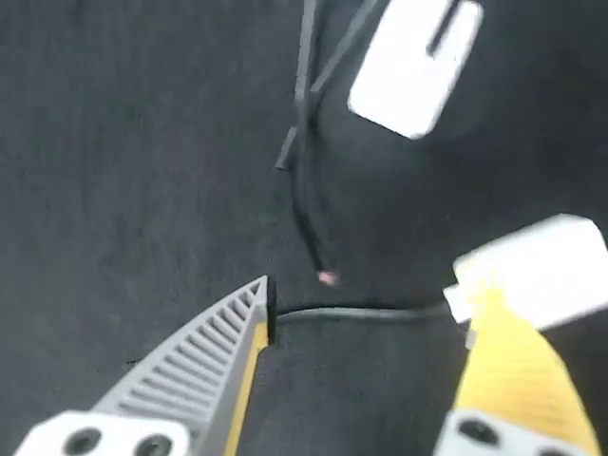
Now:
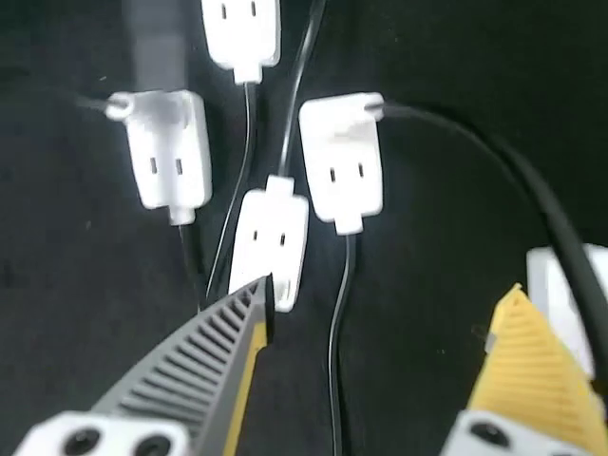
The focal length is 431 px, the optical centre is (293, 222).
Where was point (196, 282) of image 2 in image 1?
[308, 72]
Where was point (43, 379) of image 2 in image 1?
[85, 141]
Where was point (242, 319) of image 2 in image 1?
on the gripper
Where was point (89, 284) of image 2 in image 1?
[182, 40]
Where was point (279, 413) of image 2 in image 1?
[346, 259]
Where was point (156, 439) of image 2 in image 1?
on the gripper
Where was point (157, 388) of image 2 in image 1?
on the gripper
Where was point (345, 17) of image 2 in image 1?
out of view
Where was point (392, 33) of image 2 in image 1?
out of view
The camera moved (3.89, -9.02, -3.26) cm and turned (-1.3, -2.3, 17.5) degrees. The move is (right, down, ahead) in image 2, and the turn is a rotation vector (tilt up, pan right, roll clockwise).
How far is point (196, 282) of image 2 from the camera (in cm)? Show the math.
Same point in image 1: (308, 72)
Lens distortion: small
Corrected for the turn = (308, 72) rotated by (1.3, 2.3, -17.5) degrees = (278, 61)
Disparity in y = 61 − 282 = -221 px
Pixels from centre = 61 − 222 = -161 px
Depth = (focal length × move down − pixels from centre × move ahead) / disparity = (431 × (-9.02) − (-161) × (-3.26)) / (-221) = (-3887.62 − 524.86) / (-221) = -4412.48 / (-221) = 20.0 cm
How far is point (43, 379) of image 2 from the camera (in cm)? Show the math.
Same point in image 1: (85, 141)
Lens distortion: small
Corrected for the turn = (85, 141) rotated by (1.3, 2.3, -17.5) degrees = (89, 195)
Disparity in y = 195 − 379 = -184 px
Pixels from centre = 195 − 222 = -27 px
Depth = (focal length × move down − pixels from centre × move ahead) / disparity = (431 × (-9.02) − (-27) × (-3.26)) / (-184) = (-3887.62 − 88.02) / (-184) = -3975.64 / (-184) = 21.6 cm
